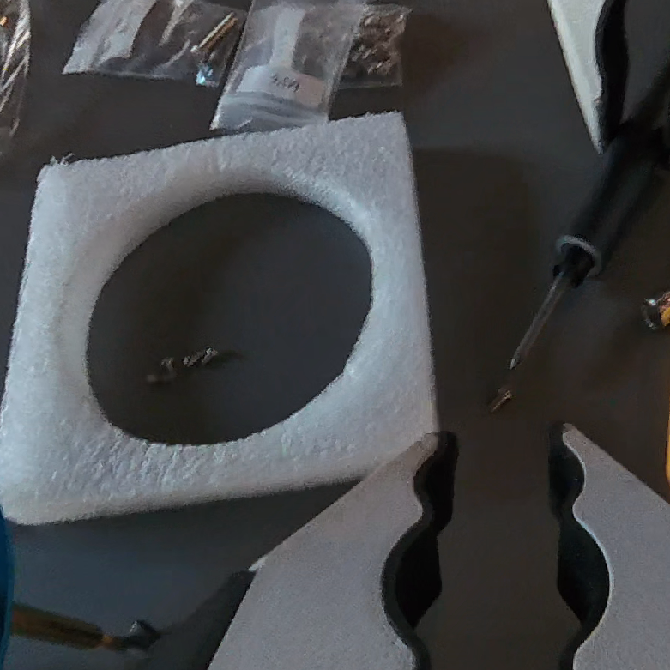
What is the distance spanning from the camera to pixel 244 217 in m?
0.250

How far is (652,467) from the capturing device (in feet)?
0.538

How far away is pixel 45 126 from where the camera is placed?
30.0 centimetres

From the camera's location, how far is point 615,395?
178mm

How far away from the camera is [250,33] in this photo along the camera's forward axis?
28.0 centimetres

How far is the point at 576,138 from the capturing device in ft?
0.757

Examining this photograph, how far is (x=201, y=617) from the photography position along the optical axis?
8.9 cm

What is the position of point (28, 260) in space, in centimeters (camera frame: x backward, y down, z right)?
(-24.4, -1.7, -8.4)

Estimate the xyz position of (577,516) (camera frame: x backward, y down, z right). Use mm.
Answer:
(-95, 27, 36)

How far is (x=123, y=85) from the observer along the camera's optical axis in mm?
301

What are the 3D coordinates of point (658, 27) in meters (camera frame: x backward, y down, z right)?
(-0.248, -0.104, 0.114)

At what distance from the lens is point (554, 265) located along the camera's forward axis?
0.202 meters
